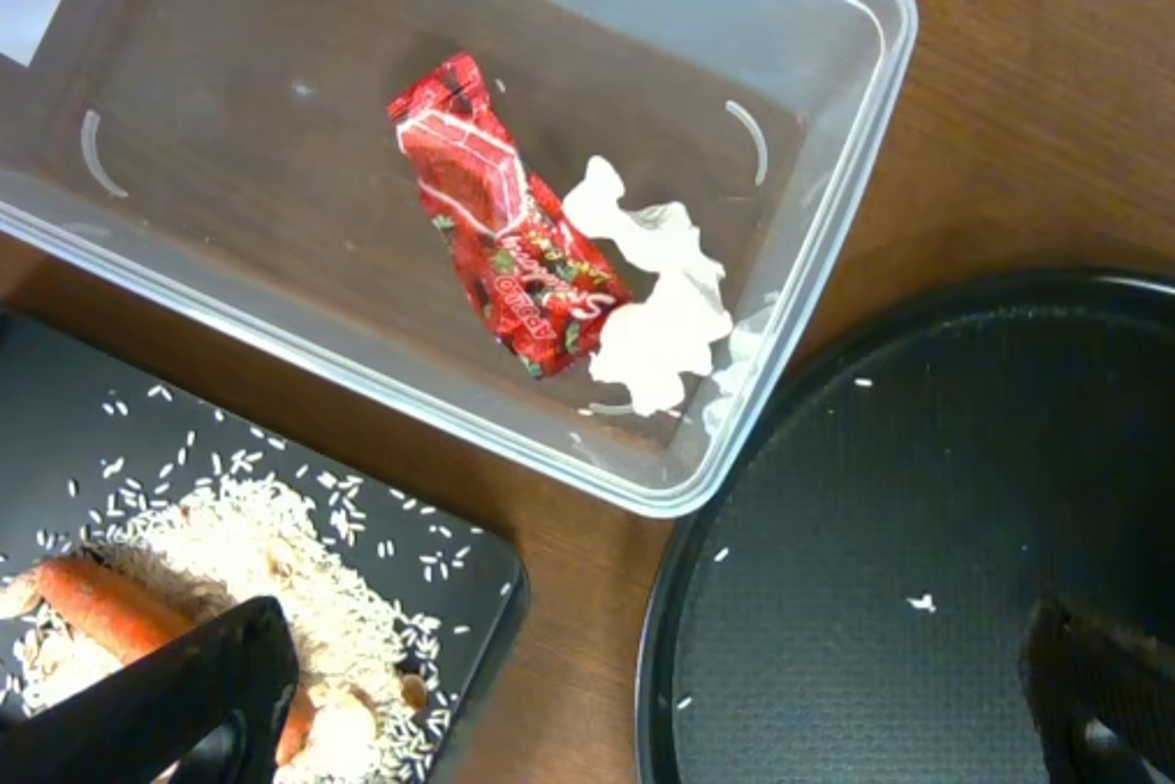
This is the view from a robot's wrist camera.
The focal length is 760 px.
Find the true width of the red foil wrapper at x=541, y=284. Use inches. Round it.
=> 2
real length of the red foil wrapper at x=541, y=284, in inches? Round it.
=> 5
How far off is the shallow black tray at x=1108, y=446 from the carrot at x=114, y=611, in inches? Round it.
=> 16
